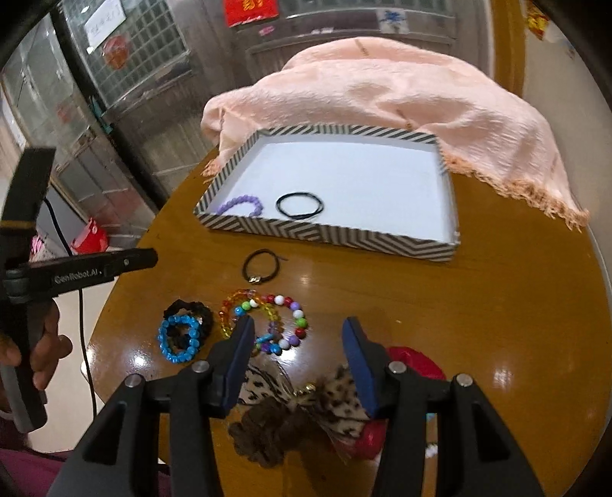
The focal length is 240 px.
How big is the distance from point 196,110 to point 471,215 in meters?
0.960

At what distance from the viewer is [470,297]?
19.1cm

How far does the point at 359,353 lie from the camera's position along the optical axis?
0.087 m

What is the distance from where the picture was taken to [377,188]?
294mm

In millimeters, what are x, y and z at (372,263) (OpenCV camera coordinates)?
(81, 2, 241)

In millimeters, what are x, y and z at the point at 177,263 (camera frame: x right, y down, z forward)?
(-171, 3, 309)

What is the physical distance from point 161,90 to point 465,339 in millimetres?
1153

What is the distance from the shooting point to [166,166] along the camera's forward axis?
104.6 cm

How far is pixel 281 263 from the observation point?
268 mm

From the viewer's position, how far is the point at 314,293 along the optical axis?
9.36 inches

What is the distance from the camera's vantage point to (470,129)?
25.0cm

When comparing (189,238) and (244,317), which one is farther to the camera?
(189,238)

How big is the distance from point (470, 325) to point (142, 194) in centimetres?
156.6

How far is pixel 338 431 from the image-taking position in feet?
0.453

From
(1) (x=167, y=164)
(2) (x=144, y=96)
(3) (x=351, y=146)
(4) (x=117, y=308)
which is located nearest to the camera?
(4) (x=117, y=308)

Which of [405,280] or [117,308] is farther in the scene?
[117,308]

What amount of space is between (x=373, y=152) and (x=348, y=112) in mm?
91

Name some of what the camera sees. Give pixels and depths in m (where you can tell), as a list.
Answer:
- red scrunchie [417,363]
- thin black hair tie [299,207]
- striped tray [329,233]: 0.246 m
- leopard bow [306,398]: 0.163 m
- pink fringed scarf [383,99]: 0.332 m
- blue bead bracelet [179,338]
